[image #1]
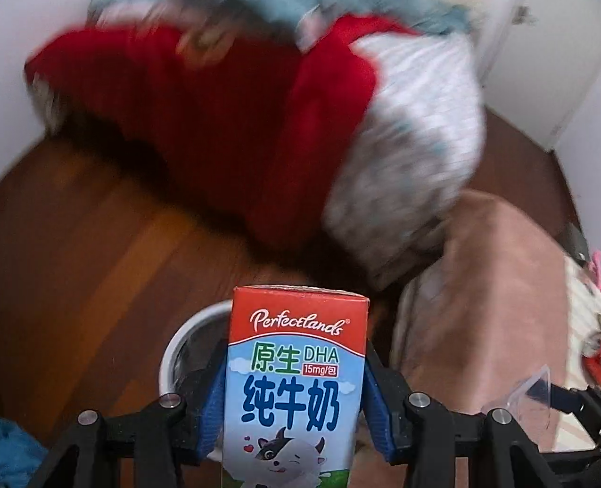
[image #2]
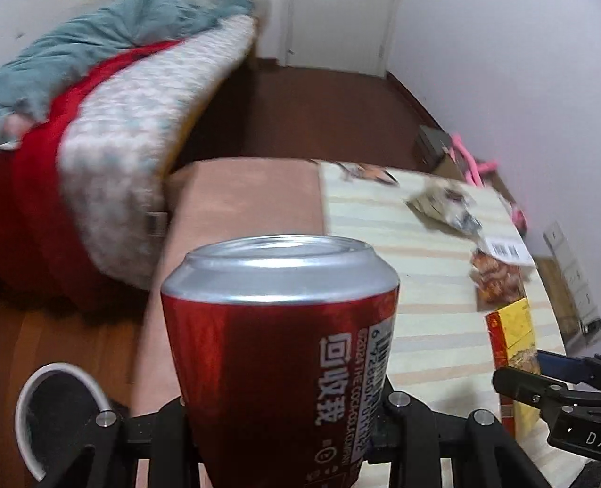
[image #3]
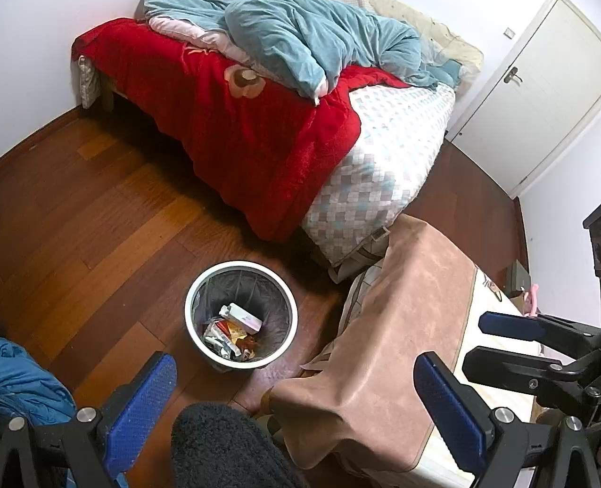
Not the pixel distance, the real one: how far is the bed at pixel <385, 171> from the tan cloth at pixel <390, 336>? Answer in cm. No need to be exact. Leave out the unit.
41
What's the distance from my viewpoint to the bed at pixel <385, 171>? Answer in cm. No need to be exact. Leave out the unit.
69
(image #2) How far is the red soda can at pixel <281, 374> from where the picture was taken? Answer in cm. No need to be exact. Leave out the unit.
5
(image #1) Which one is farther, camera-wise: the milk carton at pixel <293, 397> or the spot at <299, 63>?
spot at <299, 63>
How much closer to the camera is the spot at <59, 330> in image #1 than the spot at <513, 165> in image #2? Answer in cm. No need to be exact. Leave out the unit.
37
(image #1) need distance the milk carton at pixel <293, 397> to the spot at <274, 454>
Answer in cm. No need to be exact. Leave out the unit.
2
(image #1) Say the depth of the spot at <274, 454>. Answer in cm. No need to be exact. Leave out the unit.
8
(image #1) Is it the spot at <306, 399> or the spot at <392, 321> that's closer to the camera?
spot at <306, 399>
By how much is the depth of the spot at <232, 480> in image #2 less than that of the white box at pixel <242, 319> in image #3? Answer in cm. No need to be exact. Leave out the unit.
67
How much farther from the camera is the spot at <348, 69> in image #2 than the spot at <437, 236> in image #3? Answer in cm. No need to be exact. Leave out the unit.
144
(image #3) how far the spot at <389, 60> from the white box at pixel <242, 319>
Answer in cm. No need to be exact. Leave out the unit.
137
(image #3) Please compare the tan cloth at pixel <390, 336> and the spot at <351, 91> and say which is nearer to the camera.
tan cloth at pixel <390, 336>
